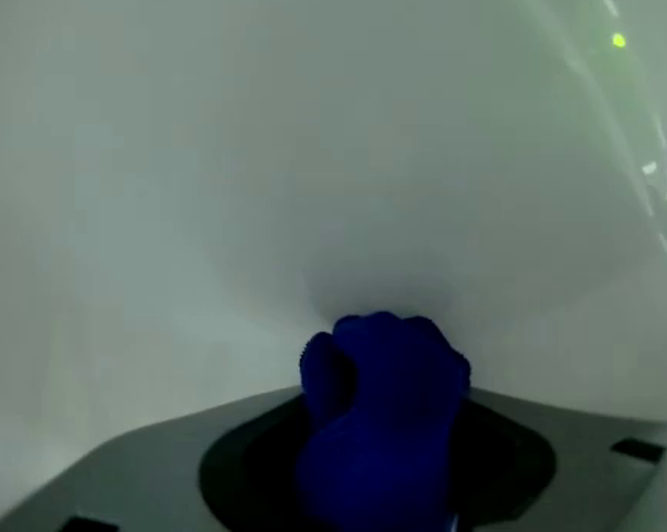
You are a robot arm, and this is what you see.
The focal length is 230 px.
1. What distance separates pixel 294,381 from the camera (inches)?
4.4 in
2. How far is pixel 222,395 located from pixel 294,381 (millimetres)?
41 mm
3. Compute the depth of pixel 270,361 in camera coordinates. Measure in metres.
0.116 m
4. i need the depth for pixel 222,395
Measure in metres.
0.111 m
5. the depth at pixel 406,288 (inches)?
3.9 in
